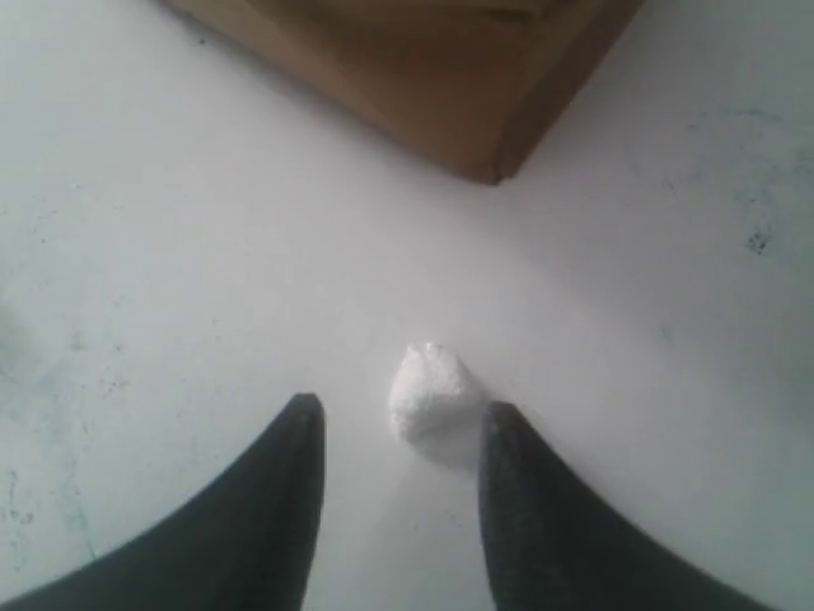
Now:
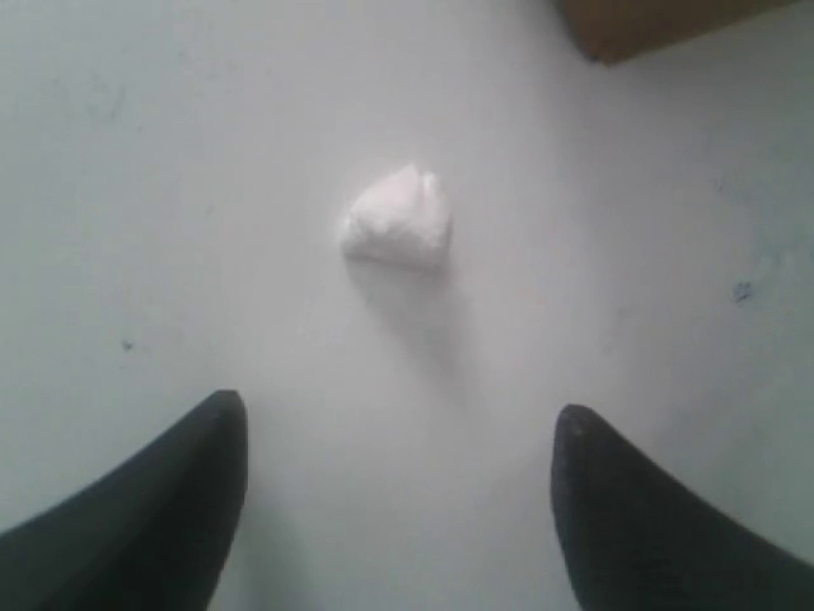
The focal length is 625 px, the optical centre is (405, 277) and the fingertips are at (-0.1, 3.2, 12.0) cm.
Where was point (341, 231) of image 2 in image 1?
[393, 426]
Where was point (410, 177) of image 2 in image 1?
[413, 356]
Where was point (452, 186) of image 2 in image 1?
[452, 338]
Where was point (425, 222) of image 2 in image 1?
[441, 380]
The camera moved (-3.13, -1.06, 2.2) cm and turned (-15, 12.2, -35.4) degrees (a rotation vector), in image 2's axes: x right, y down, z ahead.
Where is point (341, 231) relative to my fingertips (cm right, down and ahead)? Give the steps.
In image 1: (393, 426)
Lens distortion: small
Without the rotation = (393, 426) rotated by (15, -12.2, 35.4) degrees = (230, 196)
Disparity in x = 230 - 341 = -111 px
Pixels from centre = 230 - 405 = -175 px
Depth = (focal length * move right - pixels from centre * move ahead) / disparity = (625 * (-3.13) - (-175) * 2.2) / (-111) = (-1956.25 - (-385)) / (-111) = -1571.25 / (-111) = 14.2 cm
Right of the camera = (x - centre x) * depth / focal length = (341 - 405) * 14.2 / 625 = -1.5 cm
Down from the camera = (y - centre y) * depth / focal length = (231 - 277) * 14.2 / 625 = -1.0 cm
Offset = (right, down, depth) - fingertips = (-1.5, -1.0, 14.2) - (-0.1, 3.2, 12.0) = (-1.4, -4.2, 2.2) cm
Is that point where the fingertips would close? no
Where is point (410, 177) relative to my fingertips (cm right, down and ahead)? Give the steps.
In image 1: (413, 356)
Lens distortion: small
Without the rotation = (413, 356) rotated by (15, -12.2, 35.4) degrees = (287, 150)
Disparity in x = 287 - 410 = -123 px
Pixels from centre = 287 - 405 = -118 px
Depth = (focal length * move right - pixels from centre * move ahead) / disparity = (625 * (-3.13) - (-118) * 2.2) / (-123) = (-1956.25 - (-259.6)) / (-123) = -1696.65 / (-123) = 13.8 cm
Right of the camera = (x - centre x) * depth / focal length = (410 - 405) * 13.8 / 625 = 0.1 cm
Down from the camera = (y - centre y) * depth / focal length = (177 - 277) * 13.8 / 625 = -2.2 cm
Offset = (right, down, depth) - fingertips = (0.1, -2.2, 13.8) - (-0.1, 3.2, 12.0) = (0.2, -5.4, 1.8) cm
Is that point where the fingertips would close? no
